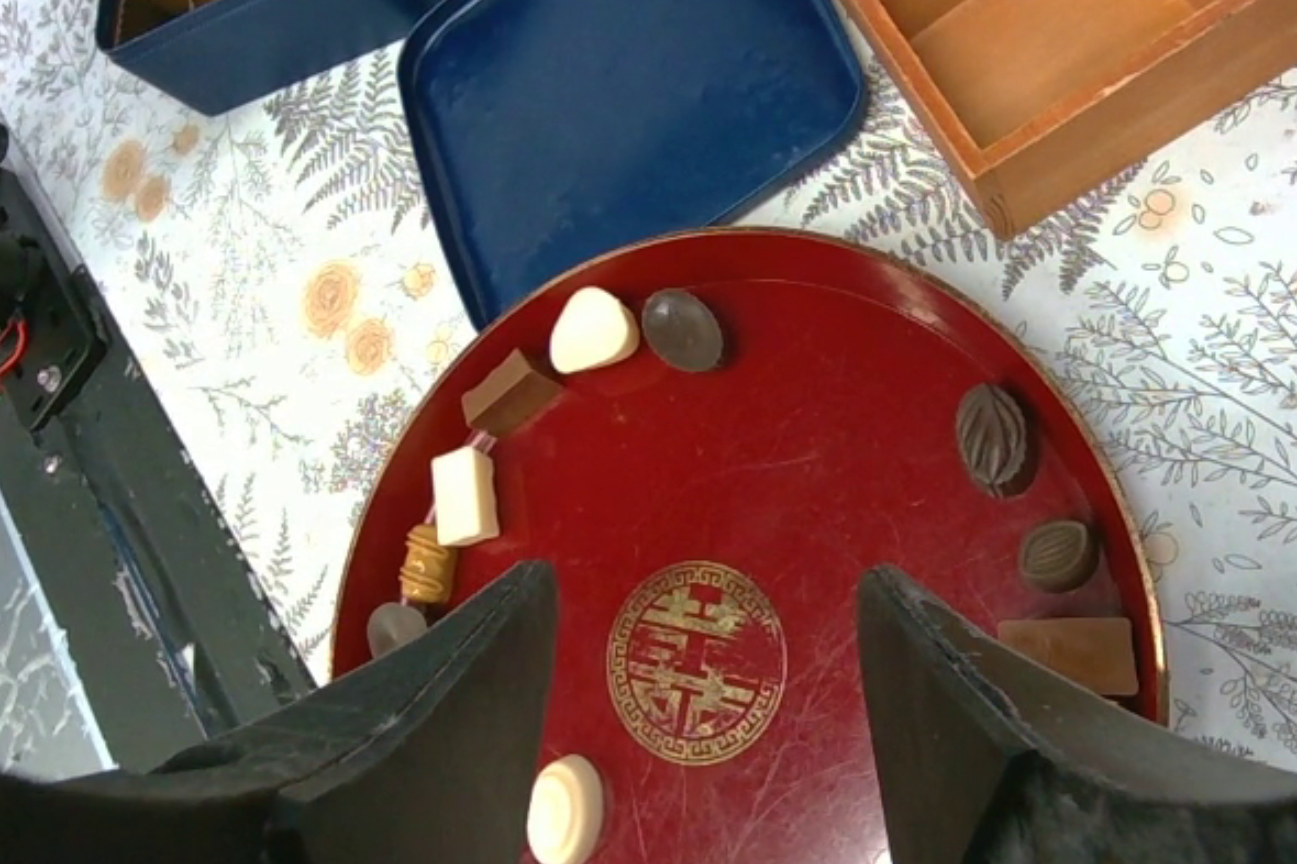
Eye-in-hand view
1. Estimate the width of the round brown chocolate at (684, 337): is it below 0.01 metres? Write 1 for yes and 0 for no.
0
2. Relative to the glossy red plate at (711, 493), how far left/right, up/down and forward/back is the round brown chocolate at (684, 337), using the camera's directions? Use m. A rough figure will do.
0.01 metres to the left; 0.06 metres up; 0.01 metres back
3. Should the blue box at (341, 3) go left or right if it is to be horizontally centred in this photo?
Right
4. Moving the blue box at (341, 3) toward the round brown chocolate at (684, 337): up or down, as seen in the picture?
Down
